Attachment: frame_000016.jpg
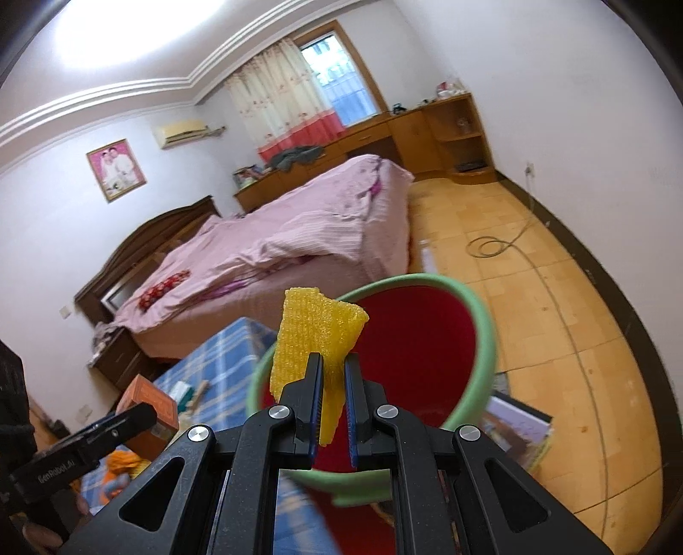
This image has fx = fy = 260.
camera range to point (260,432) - 69 mm
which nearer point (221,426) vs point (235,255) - point (221,426)
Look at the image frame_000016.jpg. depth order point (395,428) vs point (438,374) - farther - point (438,374)
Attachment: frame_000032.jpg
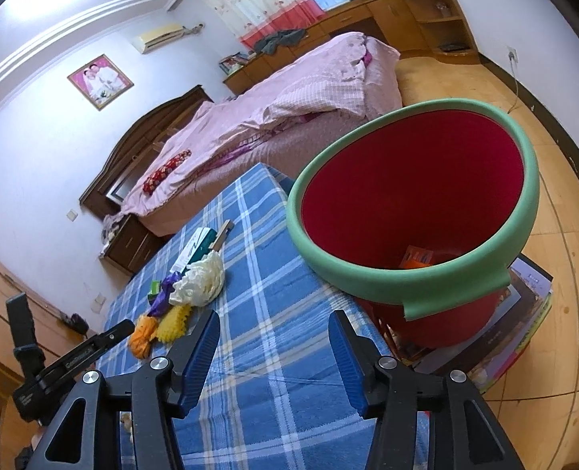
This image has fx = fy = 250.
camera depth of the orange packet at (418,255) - 350 mm
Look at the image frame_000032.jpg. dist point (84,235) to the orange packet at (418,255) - 2372 mm
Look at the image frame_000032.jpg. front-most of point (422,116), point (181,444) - point (181,444)
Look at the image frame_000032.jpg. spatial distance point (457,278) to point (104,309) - 2424 mm
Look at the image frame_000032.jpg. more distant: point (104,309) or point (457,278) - point (104,309)
